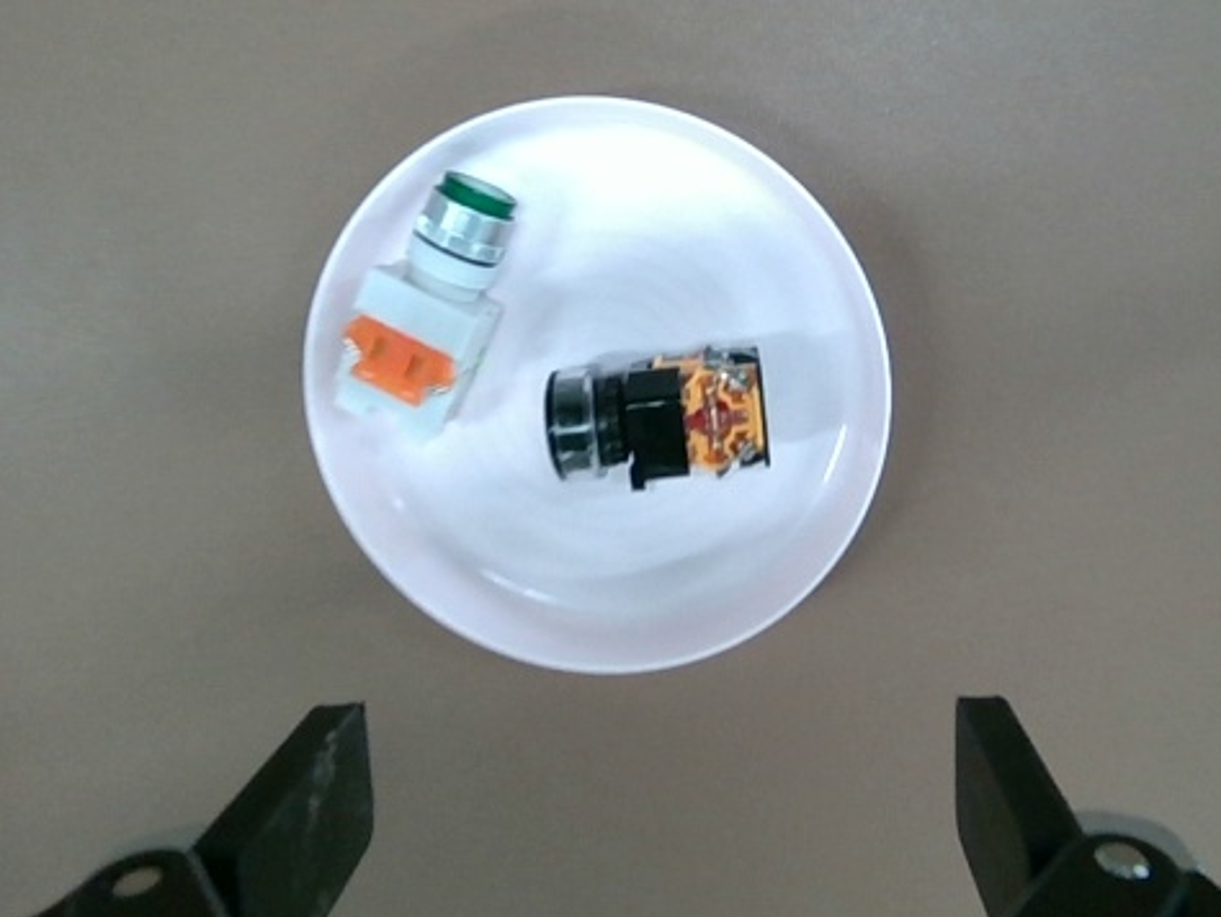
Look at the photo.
Prompt: What would you say the width of the small white plate at (660, 240) is? Round it.
Response: 19 cm

Prompt: What distance separates the small white plate at (660, 240) from the camera? Round it.
Response: 32 cm

